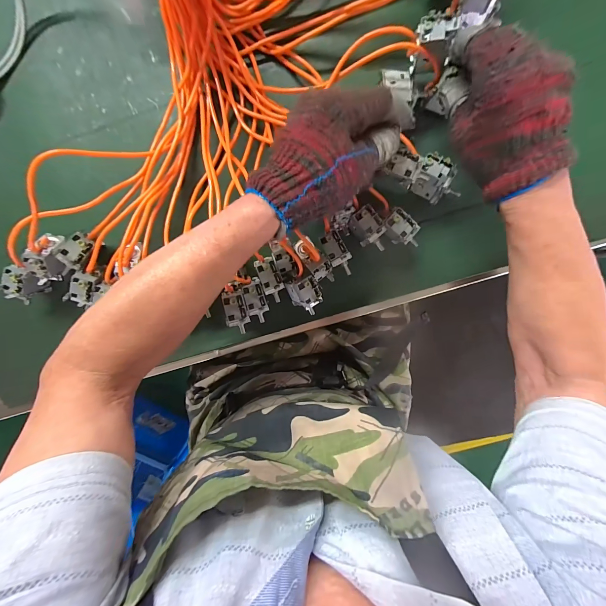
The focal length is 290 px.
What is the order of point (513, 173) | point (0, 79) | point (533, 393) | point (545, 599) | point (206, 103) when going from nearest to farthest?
point (545, 599) < point (513, 173) < point (533, 393) < point (206, 103) < point (0, 79)

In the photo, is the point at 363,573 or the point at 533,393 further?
the point at 533,393

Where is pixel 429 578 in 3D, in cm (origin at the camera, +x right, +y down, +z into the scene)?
(7.0, 15.3, 16.1)

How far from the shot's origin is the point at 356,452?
23.9 centimetres

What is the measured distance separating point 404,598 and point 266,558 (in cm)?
8.2

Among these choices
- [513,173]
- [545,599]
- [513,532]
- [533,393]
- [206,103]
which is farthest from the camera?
[206,103]

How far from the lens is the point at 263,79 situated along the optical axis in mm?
346

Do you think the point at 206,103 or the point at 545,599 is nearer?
the point at 545,599

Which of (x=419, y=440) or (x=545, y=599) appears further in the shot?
(x=419, y=440)

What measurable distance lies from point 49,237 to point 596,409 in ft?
1.91

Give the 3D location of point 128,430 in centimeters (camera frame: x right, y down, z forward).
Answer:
(-13.6, 9.9, 22.6)

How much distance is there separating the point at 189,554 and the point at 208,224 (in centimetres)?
23.0

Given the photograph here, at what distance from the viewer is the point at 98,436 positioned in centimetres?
20.5

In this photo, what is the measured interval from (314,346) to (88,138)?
39.9cm

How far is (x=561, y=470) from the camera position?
0.706ft

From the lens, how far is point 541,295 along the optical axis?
28.2 cm

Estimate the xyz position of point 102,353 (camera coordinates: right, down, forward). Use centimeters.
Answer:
(-15.3, 3.9, 22.2)

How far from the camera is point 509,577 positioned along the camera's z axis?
0.533 feet

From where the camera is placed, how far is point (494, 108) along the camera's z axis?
0.788 ft

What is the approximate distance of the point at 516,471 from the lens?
23.9cm

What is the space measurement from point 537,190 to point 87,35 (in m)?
0.52

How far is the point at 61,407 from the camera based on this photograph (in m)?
0.21

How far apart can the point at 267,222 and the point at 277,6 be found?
26.6 cm
